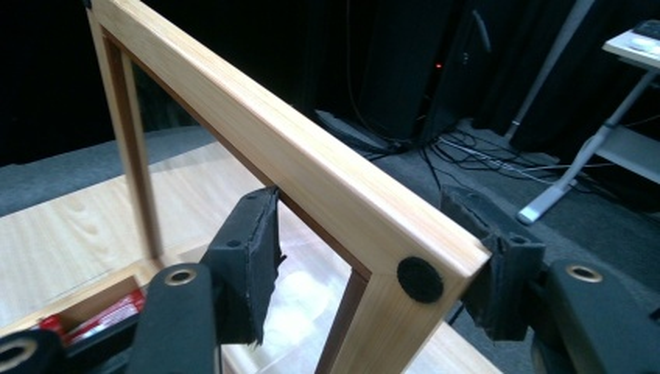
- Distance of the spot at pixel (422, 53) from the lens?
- Somewhere near 135.6 cm.
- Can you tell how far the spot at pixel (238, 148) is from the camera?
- Roughly 11.7 cm.
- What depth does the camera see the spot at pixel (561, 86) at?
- 159.8 cm.
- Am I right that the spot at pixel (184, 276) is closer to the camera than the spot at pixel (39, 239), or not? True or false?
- true
